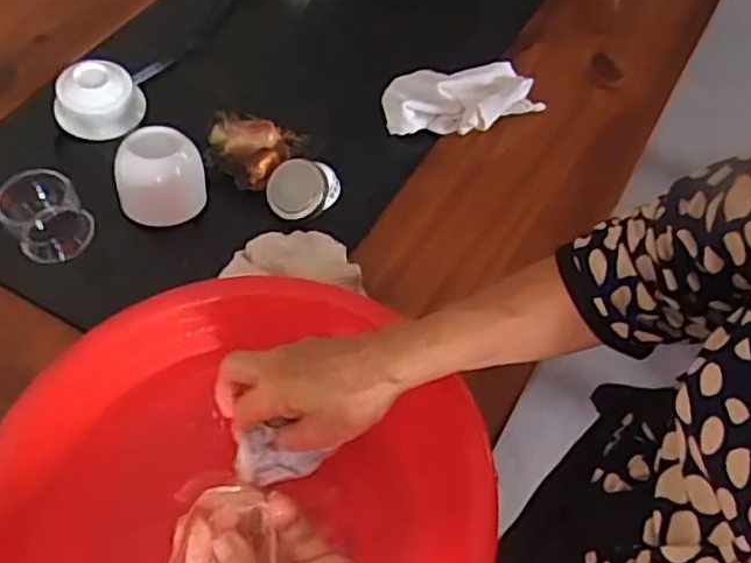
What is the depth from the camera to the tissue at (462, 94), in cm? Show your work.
Edges: (385, 121), (545, 105)
Actual size across the line of sight ≈ 16.3 cm
Apparent size = √((545 − 385)² + (121 − 105)²) = 161 px
Focal length ≈ 720 px
Distance from the camera = focal length × actual size ÷ apparent size = 720 × 16.3 ÷ 161 = 72.9 cm
